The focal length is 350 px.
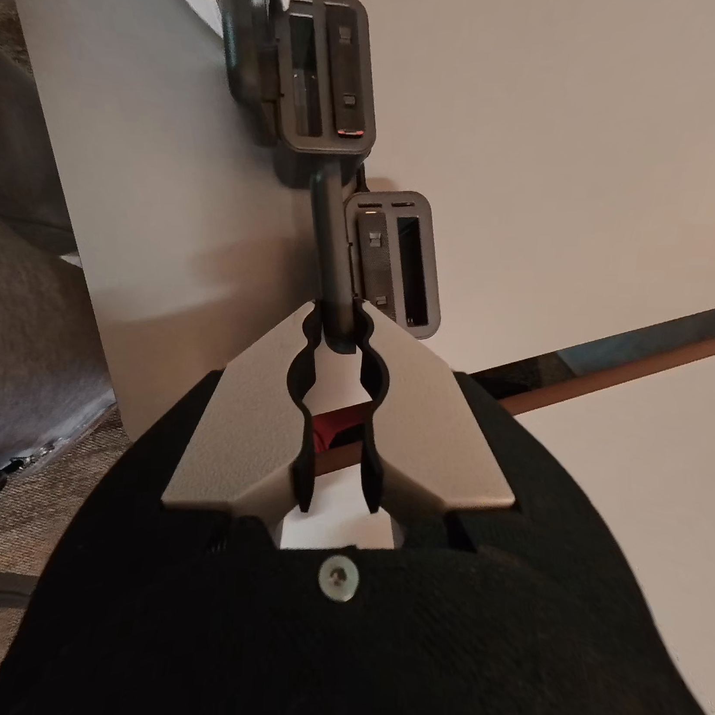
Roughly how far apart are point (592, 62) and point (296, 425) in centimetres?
34.5

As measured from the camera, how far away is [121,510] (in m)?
0.061

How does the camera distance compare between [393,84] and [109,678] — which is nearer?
[109,678]

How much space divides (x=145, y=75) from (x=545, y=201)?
26.8cm

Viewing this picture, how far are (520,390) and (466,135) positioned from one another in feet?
0.607

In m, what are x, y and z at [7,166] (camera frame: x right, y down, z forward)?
(-0.294, -0.161, 0.265)

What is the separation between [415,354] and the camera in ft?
0.334

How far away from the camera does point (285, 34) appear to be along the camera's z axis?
5.77 inches

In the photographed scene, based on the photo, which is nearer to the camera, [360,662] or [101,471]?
[360,662]

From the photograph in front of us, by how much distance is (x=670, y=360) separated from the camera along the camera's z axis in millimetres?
271

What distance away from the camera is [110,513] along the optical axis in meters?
0.061

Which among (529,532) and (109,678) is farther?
(529,532)

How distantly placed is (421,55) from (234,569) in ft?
0.952

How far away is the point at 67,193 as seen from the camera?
0.174 metres

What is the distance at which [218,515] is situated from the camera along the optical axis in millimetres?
62

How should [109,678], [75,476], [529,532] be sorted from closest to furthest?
[109,678] < [529,532] < [75,476]

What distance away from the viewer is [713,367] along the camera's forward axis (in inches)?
10.60

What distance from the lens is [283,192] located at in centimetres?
20.4

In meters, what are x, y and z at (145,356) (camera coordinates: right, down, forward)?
(-0.120, -0.001, 0.191)

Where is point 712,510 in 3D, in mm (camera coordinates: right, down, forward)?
(260, 111, 283)

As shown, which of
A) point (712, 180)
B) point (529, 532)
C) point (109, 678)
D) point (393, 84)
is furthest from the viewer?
point (712, 180)

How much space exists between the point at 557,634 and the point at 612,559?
19mm

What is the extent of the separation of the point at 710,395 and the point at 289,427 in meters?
0.332
